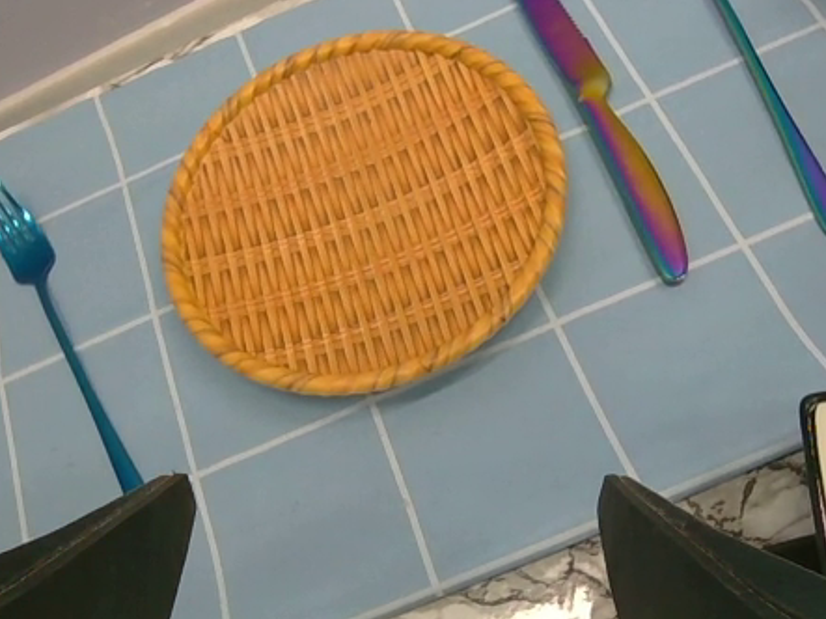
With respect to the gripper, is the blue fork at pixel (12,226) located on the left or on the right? left
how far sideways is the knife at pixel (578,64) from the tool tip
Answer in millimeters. right by 77 mm
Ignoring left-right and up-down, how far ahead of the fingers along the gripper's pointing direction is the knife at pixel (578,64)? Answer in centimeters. 25.1 cm
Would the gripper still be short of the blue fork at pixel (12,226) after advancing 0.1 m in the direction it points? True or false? true
